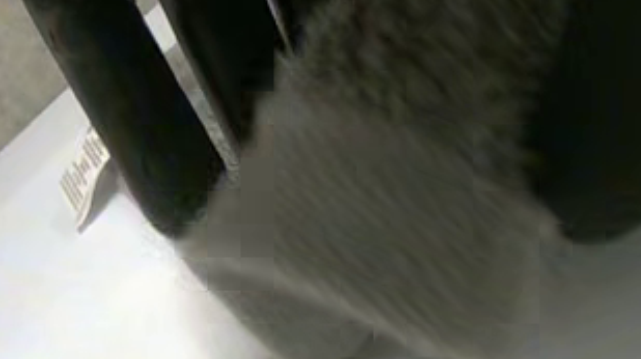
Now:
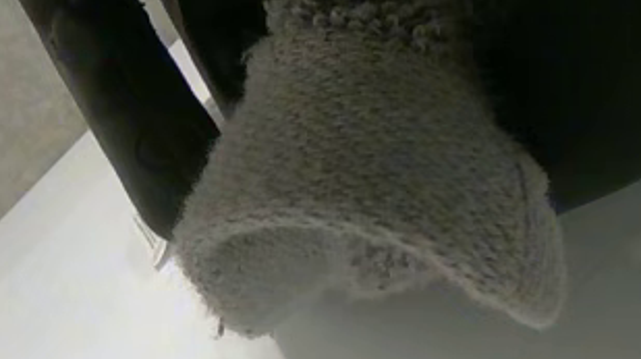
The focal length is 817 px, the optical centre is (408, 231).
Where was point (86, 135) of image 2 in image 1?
[18, 136]
